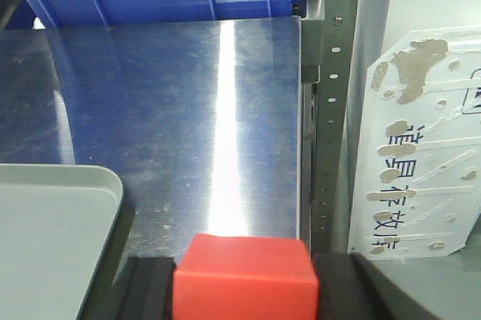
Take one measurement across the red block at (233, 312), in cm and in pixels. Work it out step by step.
Real size ≈ 3.3 cm
Edge pixels: (172, 311), (317, 315)
Size in pixels = √((317 - 172)² + (315 - 311)²) = 145 px
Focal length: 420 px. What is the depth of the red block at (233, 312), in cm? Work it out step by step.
Depth = focal length × real size / size in pixels = 420 × 3.3 / 145 = 9.6 cm
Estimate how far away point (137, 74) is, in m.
0.439
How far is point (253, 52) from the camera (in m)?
0.435
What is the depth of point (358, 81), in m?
0.794
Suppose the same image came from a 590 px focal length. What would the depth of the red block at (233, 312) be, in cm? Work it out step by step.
Depth = focal length × real size / size in pixels = 590 × 3.3 / 145 = 13.4 cm
